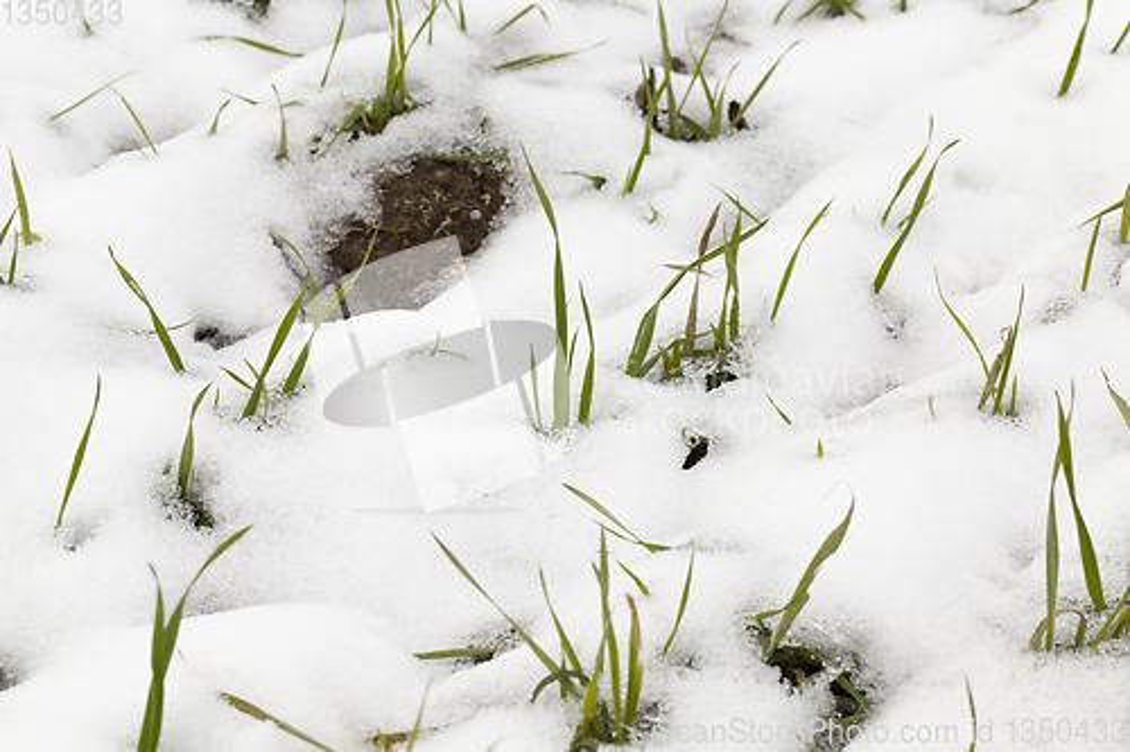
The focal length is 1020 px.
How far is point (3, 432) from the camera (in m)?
0.418
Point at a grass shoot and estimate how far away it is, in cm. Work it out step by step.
Location: (77, 457)
Opposite edges: (55, 531), (100, 376)
Span in the image = √((100 − 55)² + (531 − 376)²) = 161 px
True span ≈ 6.0 cm
Distance from the camera = focal length × true span / span in the image = 1020 × 6.0 / 161 = 38.0 cm
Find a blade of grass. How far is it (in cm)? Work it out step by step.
Location: (1079, 516)
Opposite edges: (1056, 396), (1099, 610)
Span in the image = √((1099 − 1056)² + (610 − 396)²) = 218 px
True span ≈ 7.0 cm
Distance from the camera = focal length × true span / span in the image = 1020 × 7.0 / 218 = 32.8 cm
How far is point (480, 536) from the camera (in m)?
0.412
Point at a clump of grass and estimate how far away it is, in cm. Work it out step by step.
Location: (563, 333)
Opposite edges: (523, 150), (577, 421)
Span in the image = √((577 − 523)² + (421 − 150)²) = 276 px
True span ≈ 11.2 cm
Distance from the camera = focal length × true span / span in the image = 1020 × 11.2 / 276 = 41.4 cm
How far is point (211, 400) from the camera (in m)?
0.447
